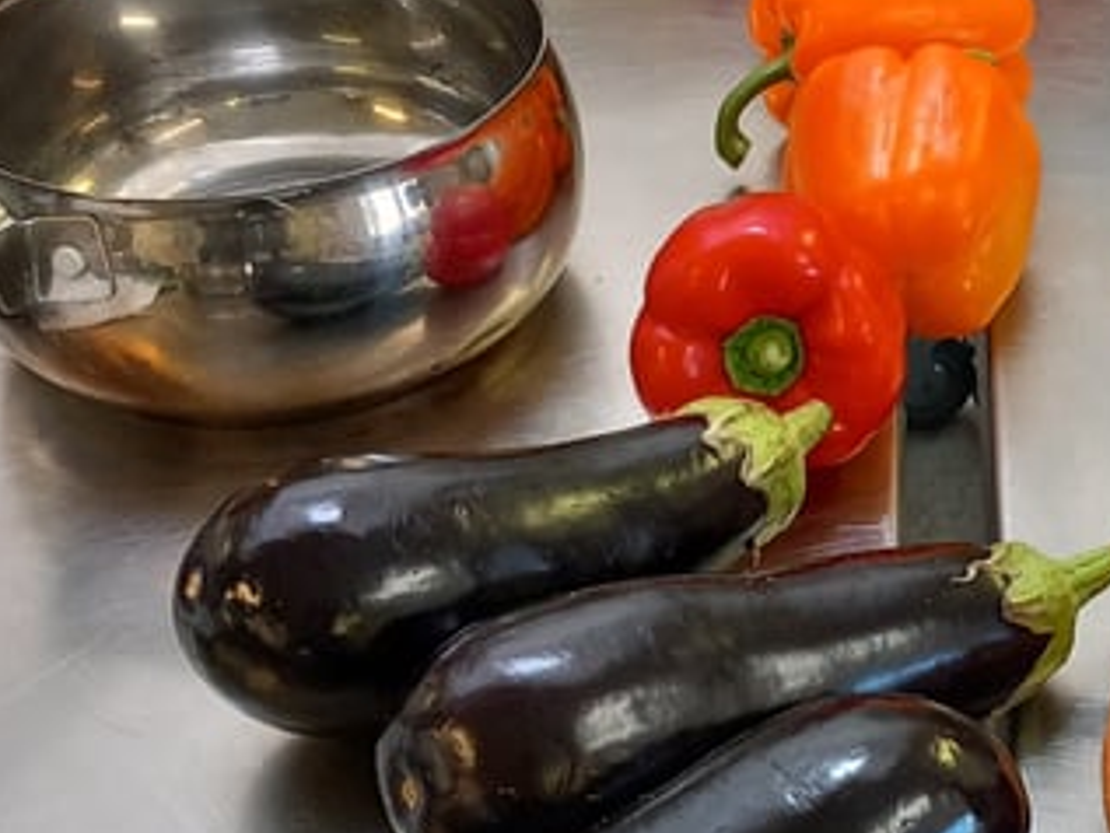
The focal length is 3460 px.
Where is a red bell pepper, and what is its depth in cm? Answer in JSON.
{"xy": [772, 320], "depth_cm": 105.4}
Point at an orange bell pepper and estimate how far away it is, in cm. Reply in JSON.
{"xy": [873, 8], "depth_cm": 116.8}
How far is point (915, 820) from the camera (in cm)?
86.9
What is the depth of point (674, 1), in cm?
132.4
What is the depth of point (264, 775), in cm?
97.1
